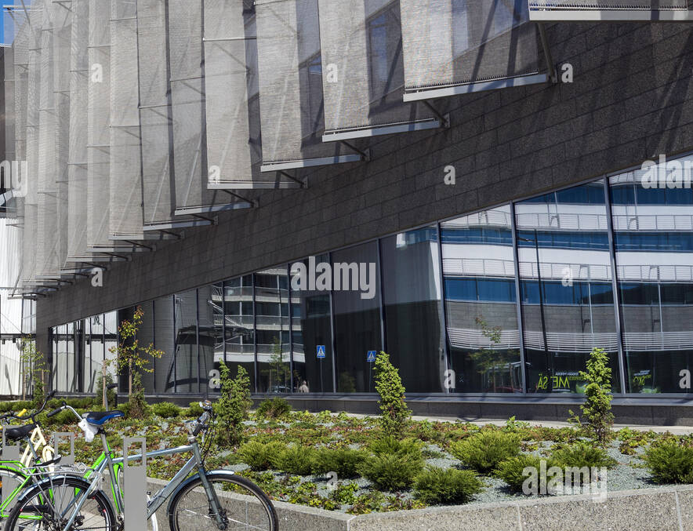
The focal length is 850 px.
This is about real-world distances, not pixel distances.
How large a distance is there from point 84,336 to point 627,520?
3587 centimetres

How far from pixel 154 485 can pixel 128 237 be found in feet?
67.4

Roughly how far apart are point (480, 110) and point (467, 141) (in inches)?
27.6

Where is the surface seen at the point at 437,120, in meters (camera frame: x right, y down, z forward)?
(1.90, -3.01, 17.98)

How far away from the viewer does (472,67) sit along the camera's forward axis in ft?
50.6

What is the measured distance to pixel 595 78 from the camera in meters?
15.0

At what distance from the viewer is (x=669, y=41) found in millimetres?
13817

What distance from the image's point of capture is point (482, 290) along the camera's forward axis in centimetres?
1765

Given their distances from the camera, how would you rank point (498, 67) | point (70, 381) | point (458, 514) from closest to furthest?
1. point (458, 514)
2. point (498, 67)
3. point (70, 381)

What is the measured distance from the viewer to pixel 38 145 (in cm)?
3794

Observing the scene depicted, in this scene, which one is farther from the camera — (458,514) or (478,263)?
(478,263)

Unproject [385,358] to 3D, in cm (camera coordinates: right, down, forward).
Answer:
(63, 151, 1370)

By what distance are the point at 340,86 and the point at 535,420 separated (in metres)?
7.86

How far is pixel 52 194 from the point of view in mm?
36322

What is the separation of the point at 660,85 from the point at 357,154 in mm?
8012

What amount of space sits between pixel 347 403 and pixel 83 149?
56.3 feet

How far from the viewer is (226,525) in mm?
7108

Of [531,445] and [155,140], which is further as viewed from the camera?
[155,140]

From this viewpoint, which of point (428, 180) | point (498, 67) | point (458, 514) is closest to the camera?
point (458, 514)

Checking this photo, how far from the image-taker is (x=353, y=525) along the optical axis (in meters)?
6.53

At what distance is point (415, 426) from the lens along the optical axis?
14.5 meters

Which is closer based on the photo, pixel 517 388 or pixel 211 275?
pixel 517 388

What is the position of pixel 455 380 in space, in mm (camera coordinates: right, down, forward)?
(2355, 2486, 18255)
